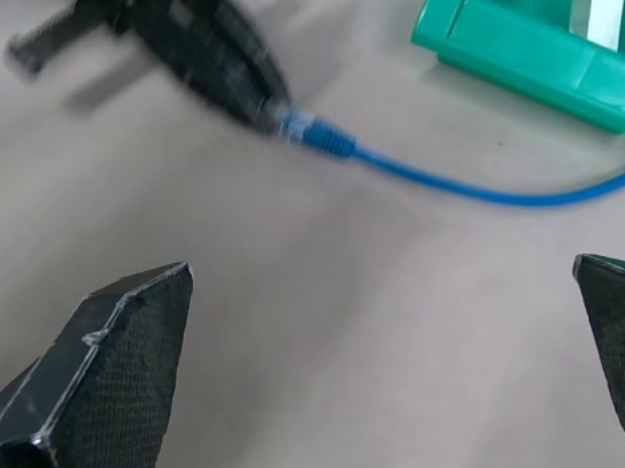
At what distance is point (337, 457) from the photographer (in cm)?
16.0

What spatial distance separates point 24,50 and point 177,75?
0.05 m

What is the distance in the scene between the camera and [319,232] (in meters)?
0.20

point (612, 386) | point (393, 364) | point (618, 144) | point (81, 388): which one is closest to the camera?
point (81, 388)

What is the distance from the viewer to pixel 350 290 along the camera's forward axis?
189 millimetres

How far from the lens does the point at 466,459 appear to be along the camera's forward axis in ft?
0.53

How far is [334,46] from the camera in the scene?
0.26 metres

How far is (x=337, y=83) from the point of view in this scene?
241 mm

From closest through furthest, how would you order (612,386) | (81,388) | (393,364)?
(81,388) < (612,386) < (393,364)

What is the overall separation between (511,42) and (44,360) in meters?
0.21

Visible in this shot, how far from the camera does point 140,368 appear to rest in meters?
0.08

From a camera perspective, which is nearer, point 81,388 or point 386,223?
point 81,388

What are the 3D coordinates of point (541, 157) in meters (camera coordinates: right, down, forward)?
(0.103, -0.034, 0.232)

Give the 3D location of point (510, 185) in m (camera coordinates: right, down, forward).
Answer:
(0.084, -0.021, 0.222)

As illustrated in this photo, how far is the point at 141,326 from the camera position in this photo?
8.0 cm

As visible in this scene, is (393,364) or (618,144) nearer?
(393,364)

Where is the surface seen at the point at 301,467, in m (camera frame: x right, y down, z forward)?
(-0.003, 0.068, 0.156)

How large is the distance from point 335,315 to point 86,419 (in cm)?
12.4

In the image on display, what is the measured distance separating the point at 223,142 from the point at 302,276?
0.220ft

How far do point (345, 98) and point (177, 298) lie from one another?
0.536 ft

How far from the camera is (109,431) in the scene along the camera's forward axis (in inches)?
2.72

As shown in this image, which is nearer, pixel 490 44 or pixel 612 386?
pixel 612 386

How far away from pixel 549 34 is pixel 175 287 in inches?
7.59
